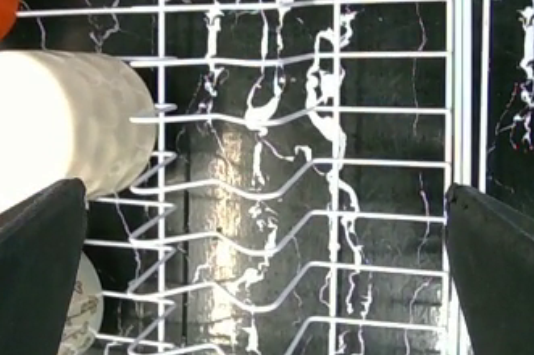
Compared with the left side of the image, does the right side show more or less of the cream mug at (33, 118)?
less
Suppose a fan blew on the cream mug from the side that faces the centre of the picture. Which way would it get pushed, right or left?
left
